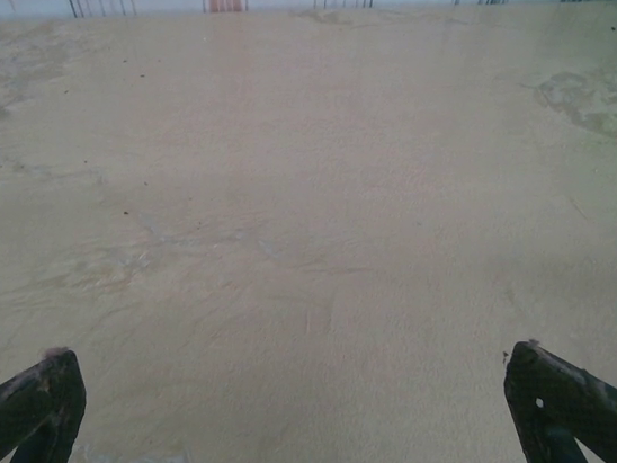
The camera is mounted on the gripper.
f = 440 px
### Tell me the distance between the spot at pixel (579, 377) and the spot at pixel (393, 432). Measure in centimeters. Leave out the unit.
9.8

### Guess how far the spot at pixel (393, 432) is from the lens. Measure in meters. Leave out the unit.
0.162

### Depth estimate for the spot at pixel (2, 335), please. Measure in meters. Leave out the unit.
0.177

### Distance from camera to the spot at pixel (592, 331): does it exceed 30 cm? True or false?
false

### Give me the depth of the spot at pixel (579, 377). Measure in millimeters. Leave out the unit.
78

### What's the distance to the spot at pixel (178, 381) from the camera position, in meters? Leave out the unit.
0.169

